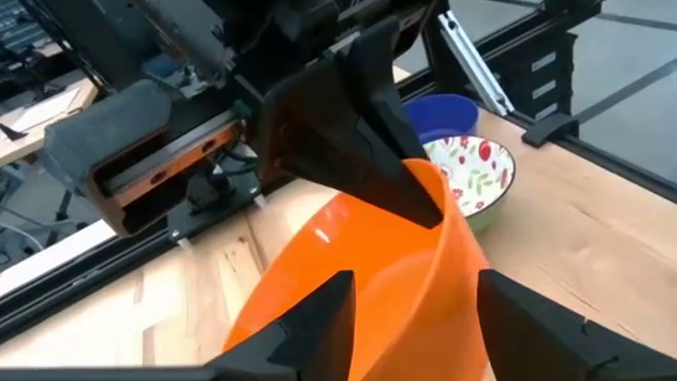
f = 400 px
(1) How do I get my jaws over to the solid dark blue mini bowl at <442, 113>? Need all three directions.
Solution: 0.060 meters right, then 0.013 meters up, then 0.406 meters forward
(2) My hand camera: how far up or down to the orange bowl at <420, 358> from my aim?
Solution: 0.013 meters down
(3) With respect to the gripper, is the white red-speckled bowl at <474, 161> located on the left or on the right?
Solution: right
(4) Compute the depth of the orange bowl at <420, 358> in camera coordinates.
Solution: 0.104 meters
